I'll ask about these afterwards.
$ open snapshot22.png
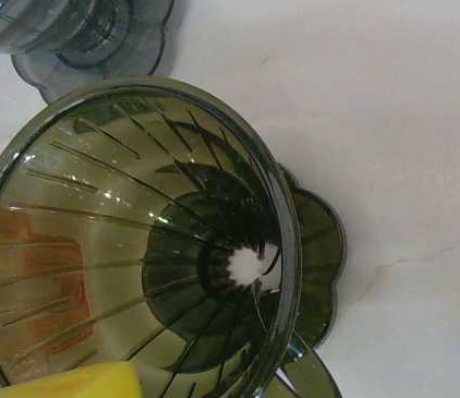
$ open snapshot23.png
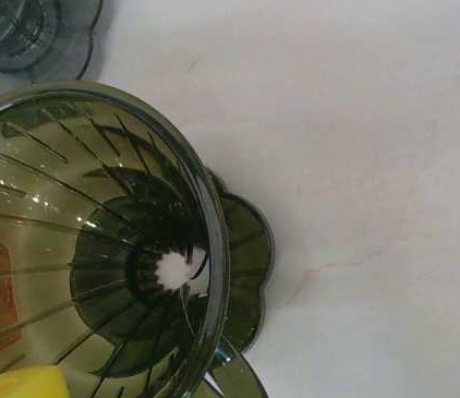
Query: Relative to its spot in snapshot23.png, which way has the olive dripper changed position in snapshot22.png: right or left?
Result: right
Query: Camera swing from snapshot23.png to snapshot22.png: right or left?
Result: left
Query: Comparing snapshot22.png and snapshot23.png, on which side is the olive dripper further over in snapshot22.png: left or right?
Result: right
